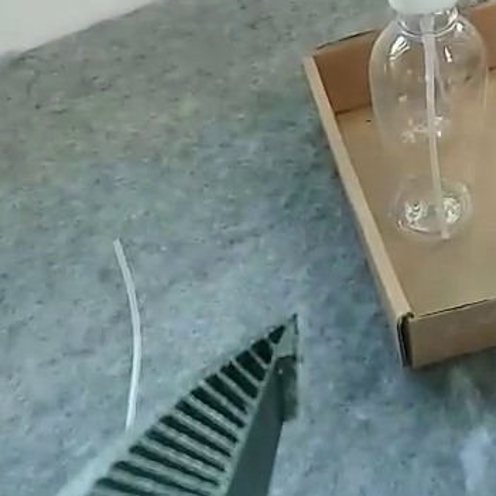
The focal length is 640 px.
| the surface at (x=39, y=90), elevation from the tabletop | 0.0 in |
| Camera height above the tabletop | 9.0 in |
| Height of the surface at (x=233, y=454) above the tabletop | 5.3 in |
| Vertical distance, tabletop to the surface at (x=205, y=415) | 5.3 in |
